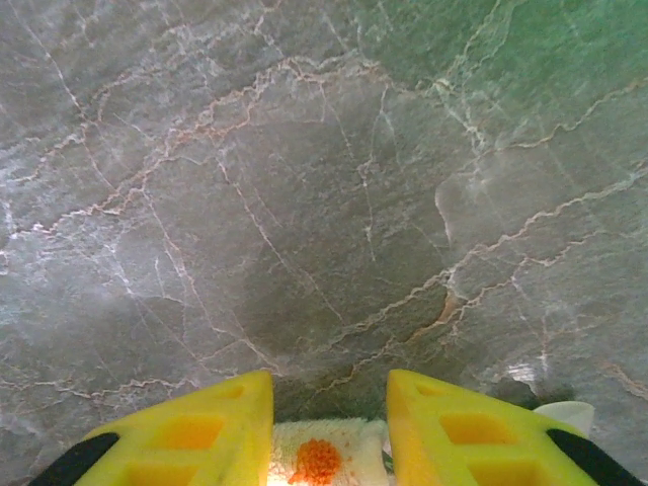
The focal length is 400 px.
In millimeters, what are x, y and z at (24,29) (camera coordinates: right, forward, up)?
(-72, 93, 50)

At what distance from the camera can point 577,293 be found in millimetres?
95

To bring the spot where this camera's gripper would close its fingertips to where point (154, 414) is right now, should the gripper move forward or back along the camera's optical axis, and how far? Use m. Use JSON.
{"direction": "back", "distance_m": 0.023}

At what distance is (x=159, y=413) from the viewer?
0.231 feet

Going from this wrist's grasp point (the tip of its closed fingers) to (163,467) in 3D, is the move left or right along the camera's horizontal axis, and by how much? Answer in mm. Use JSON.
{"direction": "left", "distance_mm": 25}

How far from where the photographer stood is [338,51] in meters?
0.088

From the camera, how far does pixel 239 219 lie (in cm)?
9.8

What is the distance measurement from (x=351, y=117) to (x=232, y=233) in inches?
1.59

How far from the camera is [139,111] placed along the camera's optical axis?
0.310 feet

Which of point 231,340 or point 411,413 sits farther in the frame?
point 231,340

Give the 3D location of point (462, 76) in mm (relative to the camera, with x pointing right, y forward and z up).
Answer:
(29, 87, 36)

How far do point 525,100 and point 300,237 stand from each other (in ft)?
0.196

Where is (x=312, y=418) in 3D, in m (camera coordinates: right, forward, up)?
(-0.004, 0.109, -0.049)

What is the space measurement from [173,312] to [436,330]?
0.069 meters

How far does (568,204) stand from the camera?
0.090m

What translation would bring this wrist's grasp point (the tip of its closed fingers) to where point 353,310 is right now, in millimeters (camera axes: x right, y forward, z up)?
(6, 7, 17)

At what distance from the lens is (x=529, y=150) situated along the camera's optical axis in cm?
8.9

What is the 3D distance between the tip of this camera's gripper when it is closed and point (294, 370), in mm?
16

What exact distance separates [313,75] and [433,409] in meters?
0.074

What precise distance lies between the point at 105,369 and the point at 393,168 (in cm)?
9.6

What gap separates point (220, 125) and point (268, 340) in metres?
0.056

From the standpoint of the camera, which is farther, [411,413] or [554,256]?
[554,256]

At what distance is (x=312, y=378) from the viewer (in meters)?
0.106

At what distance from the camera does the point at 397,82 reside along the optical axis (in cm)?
8.8

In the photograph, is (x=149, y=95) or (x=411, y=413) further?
(x=149, y=95)
